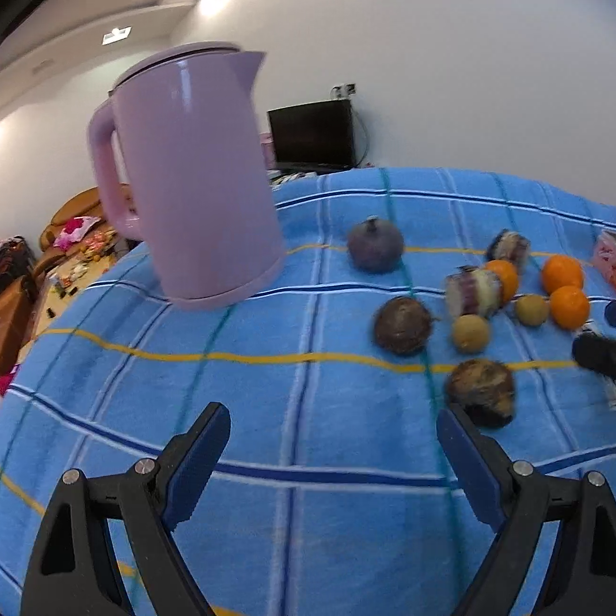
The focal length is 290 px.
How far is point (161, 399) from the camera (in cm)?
16.6
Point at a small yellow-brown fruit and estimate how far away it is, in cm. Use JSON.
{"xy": [469, 328], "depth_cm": 17.0}
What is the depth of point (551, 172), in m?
0.89
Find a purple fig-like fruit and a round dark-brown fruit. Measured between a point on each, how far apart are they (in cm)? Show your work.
Purple fig-like fruit: pixel (375, 242), depth ≈ 23.4 cm
Round dark-brown fruit: pixel (403, 319), depth ≈ 17.7 cm
Offset in the image plane ≈ 6.6 cm
Depth offset = 23.4 - 17.7 = 5.7 cm
Straight-line distance = √(offset in the image plane² + depth offset²) = √(6.6² + 5.7²) = 8.7 cm
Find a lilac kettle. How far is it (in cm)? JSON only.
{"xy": [180, 112], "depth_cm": 14.2}
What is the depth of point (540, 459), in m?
0.11
